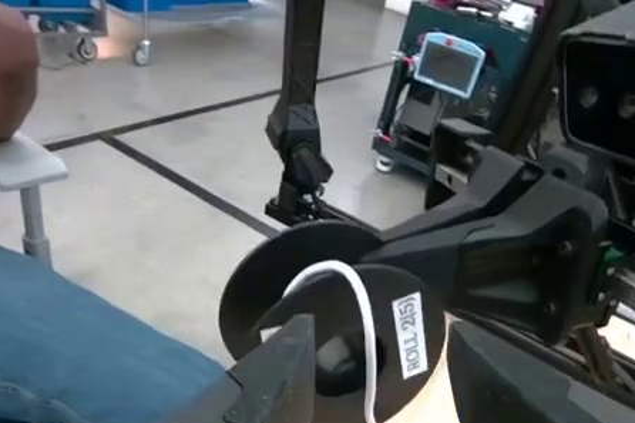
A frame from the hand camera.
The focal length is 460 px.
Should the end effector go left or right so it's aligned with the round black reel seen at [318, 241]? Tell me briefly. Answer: left
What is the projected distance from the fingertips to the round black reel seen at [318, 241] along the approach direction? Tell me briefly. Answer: Approx. 0.048 m.
